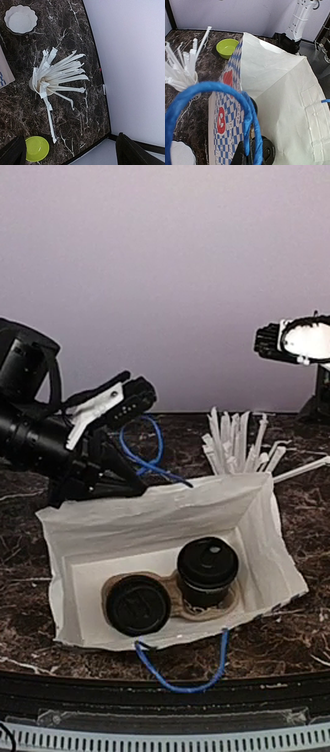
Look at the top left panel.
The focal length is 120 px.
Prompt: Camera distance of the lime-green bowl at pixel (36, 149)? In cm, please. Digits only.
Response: 39.7

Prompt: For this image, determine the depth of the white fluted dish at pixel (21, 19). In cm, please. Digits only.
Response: 38.5

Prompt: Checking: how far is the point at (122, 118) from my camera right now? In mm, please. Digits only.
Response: 660

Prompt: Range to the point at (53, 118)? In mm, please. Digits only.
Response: 475

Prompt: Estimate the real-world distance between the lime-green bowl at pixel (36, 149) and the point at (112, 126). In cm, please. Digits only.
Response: 50.7

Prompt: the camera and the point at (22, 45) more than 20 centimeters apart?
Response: Yes.

